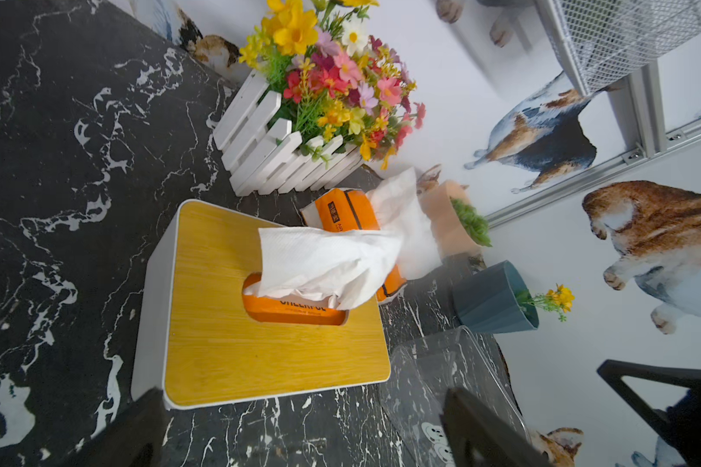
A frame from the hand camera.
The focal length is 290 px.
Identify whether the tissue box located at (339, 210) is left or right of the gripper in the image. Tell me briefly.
To reach the tissue box located at (339, 210), the hand has to go right.
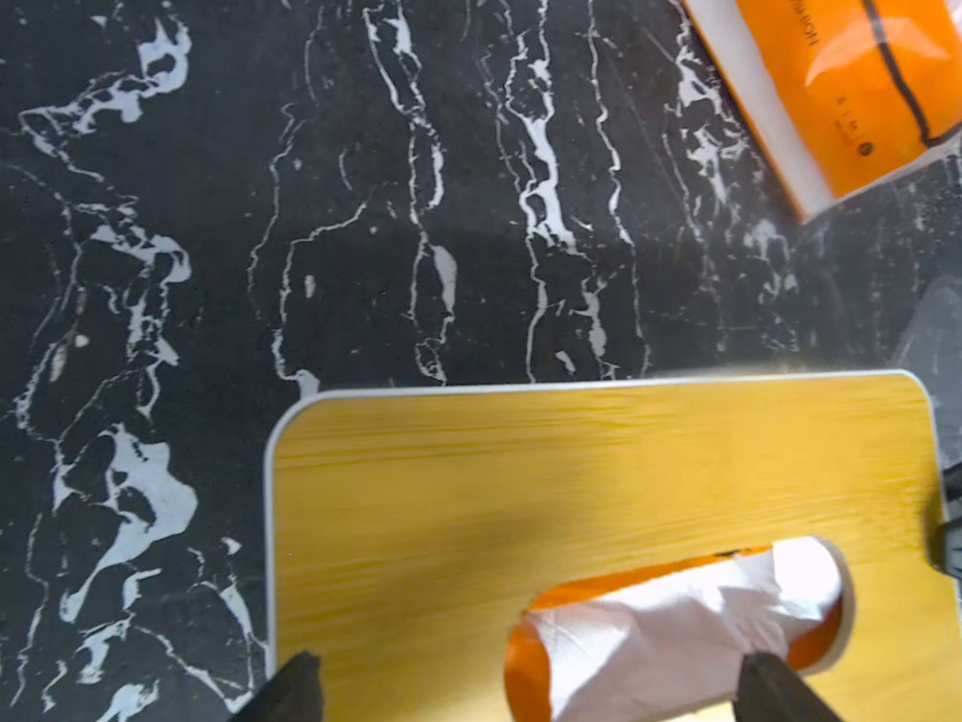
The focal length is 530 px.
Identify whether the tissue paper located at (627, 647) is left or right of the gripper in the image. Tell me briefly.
To reach the tissue paper located at (627, 647), the hand has to go right.
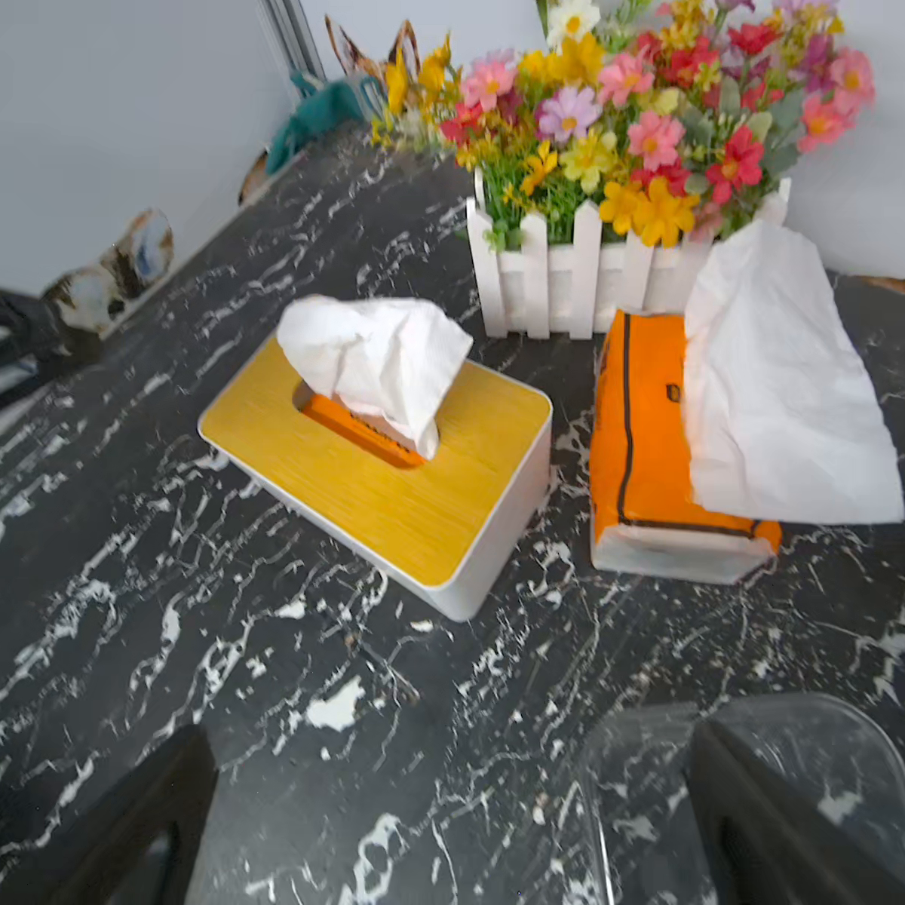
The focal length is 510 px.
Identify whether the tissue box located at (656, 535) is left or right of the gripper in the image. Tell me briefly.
To reach the tissue box located at (656, 535), the hand has to go right.
